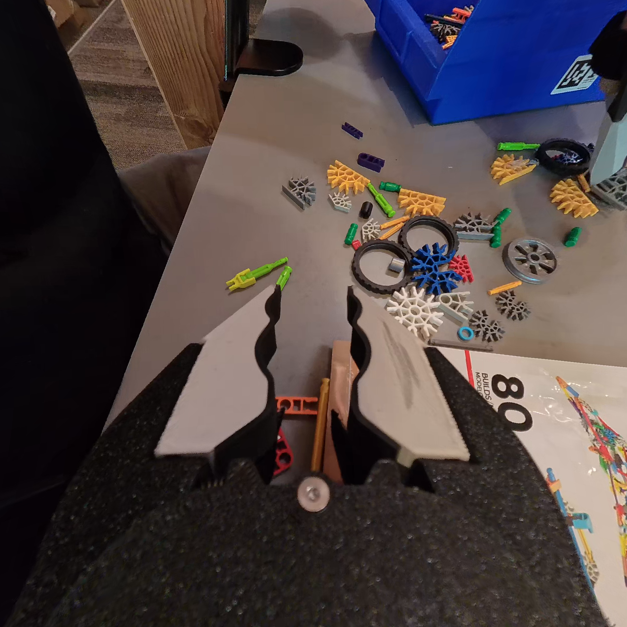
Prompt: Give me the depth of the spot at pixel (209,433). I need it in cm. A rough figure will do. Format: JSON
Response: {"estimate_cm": 7}

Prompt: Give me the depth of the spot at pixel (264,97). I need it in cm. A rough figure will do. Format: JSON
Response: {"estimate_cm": 29}

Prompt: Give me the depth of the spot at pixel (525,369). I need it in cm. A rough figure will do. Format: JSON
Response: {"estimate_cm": 16}

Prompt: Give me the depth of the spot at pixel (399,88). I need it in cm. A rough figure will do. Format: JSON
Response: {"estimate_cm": 30}

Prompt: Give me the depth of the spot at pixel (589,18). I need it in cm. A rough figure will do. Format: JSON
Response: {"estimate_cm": 21}

